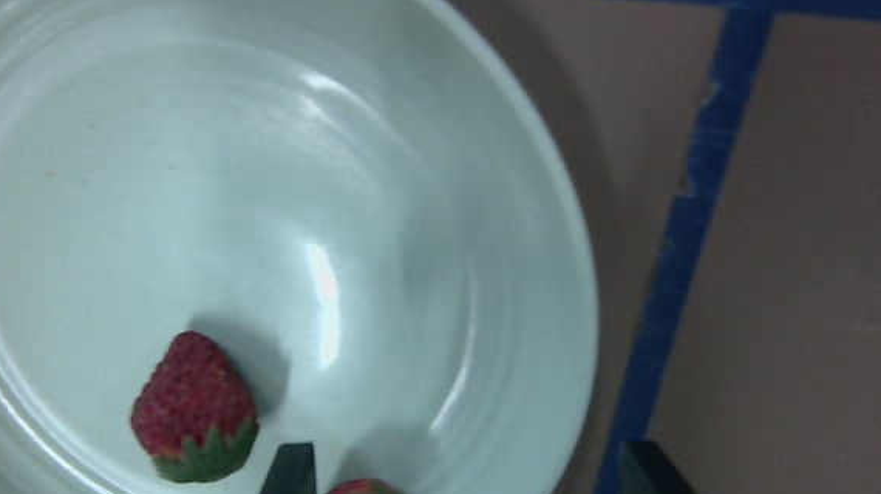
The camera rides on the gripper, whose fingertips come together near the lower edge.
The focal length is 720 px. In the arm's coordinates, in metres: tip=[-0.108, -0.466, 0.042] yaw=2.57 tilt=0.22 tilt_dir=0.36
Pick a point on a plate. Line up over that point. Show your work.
Plate: pixel (246, 139)
Where the gripper would land: (478, 408)
Offset right in the picture ≈ -0.057 m
Offset up in the picture ≈ 0.068 m
Picture right, in the arm's axes = (cos(yaw), sin(yaw)) = (cos(2.57), sin(2.57)) = (-0.841, 0.541)
Picture up, in the arm's axes = (-sin(yaw), cos(yaw)) = (-0.541, -0.841)
Move = offset right · picture right + offset up · picture up = -0.057 · (-0.841, 0.541) + 0.068 · (-0.541, -0.841) = (0.011, -0.088) m
New position = tip + move = (-0.108, -0.466) + (0.011, -0.088) = (-0.097, -0.554) m
Length of the move = √(0.011² + (-0.088)²) = 0.089 m
Lined up already (within 0.02 m)? 0.089 ≥ 0.02, so no
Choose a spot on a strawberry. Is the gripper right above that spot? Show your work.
Strawberry: pixel (195, 422)
Where the gripper would land: (478, 408)
Offset right in the picture ≈ -0.071 m
Offset up in the picture ≈ 0.000 m
Picture right, in the arm's axes = (cos(yaw), sin(yaw)) = (cos(2.57), sin(2.57)) = (-0.841, 0.541)
Picture up, in the arm's axes = (-sin(yaw), cos(yaw)) = (-0.541, -0.841)
Move = offset right · picture right + offset up · picture up = -0.071 · (-0.841, 0.541) + 0.000 · (-0.541, -0.841) = (0.060, -0.038) m
New position = tip + move = (-0.108, -0.466) + (0.060, -0.038) = (-0.048, -0.504) m
Length of the move = √(0.060² + (-0.038)²) = 0.071 m
Lined up (within 0.02 m)? 0.071 ≥ 0.02, so no
